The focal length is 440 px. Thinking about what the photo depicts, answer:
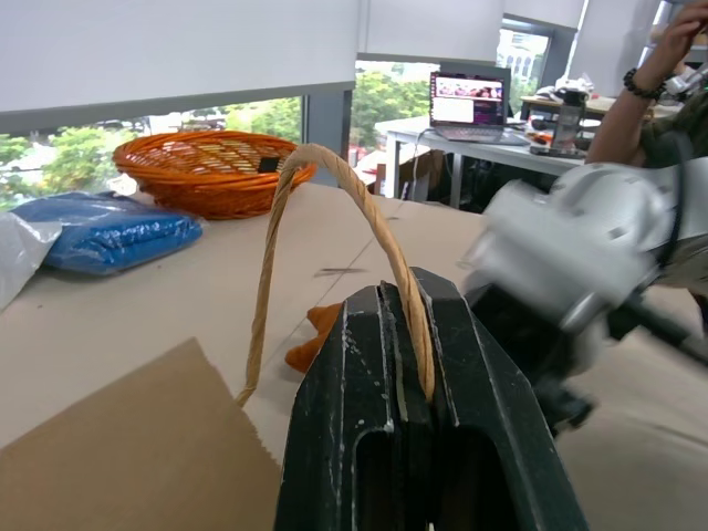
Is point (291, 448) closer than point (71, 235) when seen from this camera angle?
Yes

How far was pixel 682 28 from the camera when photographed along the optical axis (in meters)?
0.76

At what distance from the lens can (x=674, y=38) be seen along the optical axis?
773mm

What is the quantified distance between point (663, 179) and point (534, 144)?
1322 millimetres

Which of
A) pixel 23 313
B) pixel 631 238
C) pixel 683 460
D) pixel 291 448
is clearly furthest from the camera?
pixel 23 313

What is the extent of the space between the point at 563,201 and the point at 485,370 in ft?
0.55

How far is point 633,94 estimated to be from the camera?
33.11 inches

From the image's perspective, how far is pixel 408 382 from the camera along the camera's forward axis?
0.206ft

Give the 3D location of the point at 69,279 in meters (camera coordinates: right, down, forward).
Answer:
(-0.286, 0.012, 0.436)

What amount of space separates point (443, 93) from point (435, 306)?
1577 mm

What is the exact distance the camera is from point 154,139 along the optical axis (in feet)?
2.14

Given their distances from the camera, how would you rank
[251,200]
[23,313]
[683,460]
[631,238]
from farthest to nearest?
[251,200]
[23,313]
[683,460]
[631,238]

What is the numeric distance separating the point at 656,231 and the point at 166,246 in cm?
44.4

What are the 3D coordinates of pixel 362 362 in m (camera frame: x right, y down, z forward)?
(0.001, 0.014, 0.063)

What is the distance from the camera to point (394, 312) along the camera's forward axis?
0.244 ft

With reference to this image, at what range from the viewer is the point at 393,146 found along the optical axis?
5.200 ft

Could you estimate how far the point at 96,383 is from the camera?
0.31m

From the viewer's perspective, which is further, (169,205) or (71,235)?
(169,205)

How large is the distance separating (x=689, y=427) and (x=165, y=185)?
562 millimetres

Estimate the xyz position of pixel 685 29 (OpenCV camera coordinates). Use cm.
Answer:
(58.1, -41.9, 76.0)

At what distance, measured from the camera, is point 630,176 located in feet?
0.68

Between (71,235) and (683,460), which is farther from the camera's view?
(71,235)

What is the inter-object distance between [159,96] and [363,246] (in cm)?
53.8
